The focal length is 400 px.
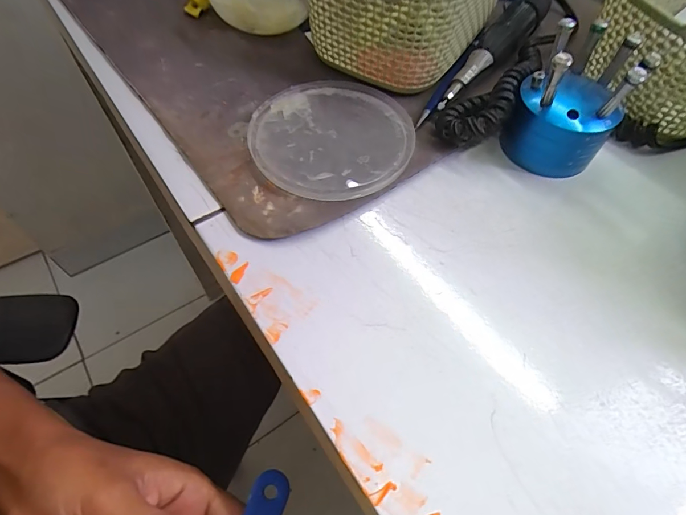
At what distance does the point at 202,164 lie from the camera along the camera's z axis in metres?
0.243

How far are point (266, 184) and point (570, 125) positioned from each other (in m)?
0.177

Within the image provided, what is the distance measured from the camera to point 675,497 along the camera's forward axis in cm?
15.9

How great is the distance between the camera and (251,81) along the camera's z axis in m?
0.292

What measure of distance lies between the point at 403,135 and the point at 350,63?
0.071 metres

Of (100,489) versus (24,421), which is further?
(24,421)

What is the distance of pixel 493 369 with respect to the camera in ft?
0.611

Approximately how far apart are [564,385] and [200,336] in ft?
1.363

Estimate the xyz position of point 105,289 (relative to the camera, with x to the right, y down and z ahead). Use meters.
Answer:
(-0.614, 0.083, 1.020)

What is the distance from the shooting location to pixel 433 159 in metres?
0.253

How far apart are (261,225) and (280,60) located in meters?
0.157

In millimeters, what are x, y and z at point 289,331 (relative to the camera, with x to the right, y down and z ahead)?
(-26, 37, 194)

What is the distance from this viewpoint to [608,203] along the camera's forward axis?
24.3 centimetres

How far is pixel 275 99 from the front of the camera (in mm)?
269

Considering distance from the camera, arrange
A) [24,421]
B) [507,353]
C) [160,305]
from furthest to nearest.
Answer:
[160,305] > [24,421] > [507,353]

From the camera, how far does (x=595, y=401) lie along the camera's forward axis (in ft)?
0.589

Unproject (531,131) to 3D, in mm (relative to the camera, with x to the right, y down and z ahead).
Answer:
(115, -77, 240)

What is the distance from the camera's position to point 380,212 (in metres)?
0.232

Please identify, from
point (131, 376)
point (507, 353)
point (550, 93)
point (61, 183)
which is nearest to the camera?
point (507, 353)

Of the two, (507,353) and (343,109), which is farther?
(343,109)

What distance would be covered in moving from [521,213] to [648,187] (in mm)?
90

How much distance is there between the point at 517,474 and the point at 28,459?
25.6 cm
